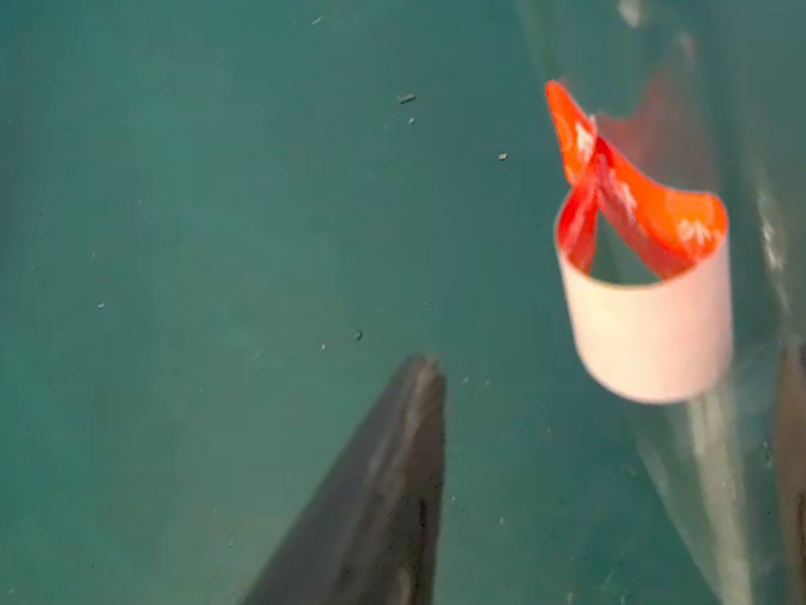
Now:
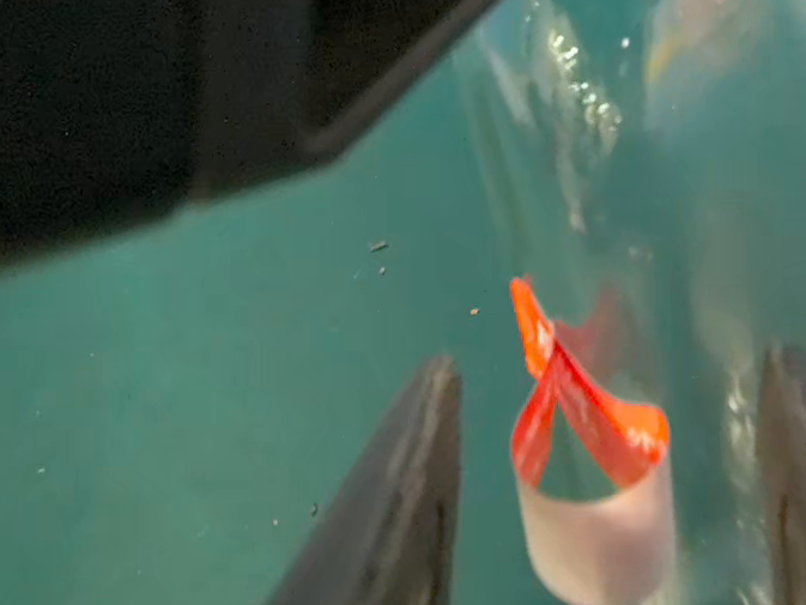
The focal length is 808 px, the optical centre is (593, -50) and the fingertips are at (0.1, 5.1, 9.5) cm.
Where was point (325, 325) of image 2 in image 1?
[358, 170]
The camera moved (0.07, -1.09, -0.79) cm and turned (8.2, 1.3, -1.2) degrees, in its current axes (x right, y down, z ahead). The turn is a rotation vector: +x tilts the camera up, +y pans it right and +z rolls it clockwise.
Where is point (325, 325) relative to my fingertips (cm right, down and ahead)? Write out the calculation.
In image 1: (358, 170)
Lens distortion: small, but non-square pixels can throw off triangulation
Depth by eye: about 32.0 cm
Right of the camera: about -10.7 cm
Down from the camera: about 13.9 cm
Offset = (right, down, depth) - fingertips = (-10.7, 13.9, 32.0) - (0.1, 5.1, 9.5) = (-10.8, 8.8, 22.5) cm
Between the fingers? no
